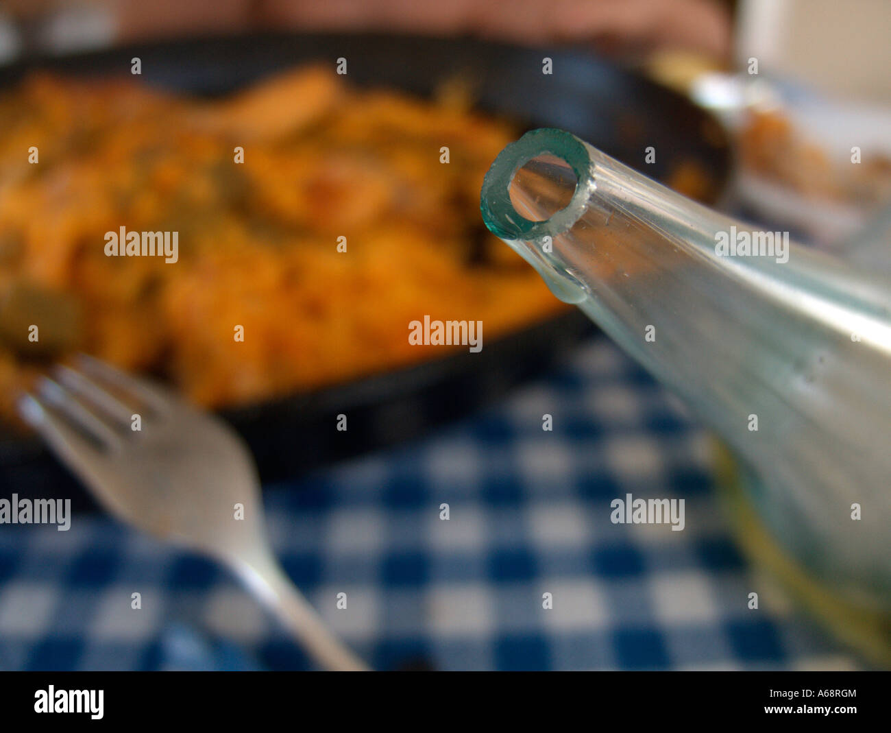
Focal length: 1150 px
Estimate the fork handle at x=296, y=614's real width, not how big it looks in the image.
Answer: 0.008 m, roughly.
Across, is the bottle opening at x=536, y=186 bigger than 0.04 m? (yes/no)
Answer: no
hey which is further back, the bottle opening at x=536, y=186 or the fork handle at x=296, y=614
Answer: The fork handle lies farther out.
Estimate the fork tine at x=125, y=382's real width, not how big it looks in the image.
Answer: I'd put it at 0.005 m.
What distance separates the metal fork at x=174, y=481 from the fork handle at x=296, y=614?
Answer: Around 0.050 m.
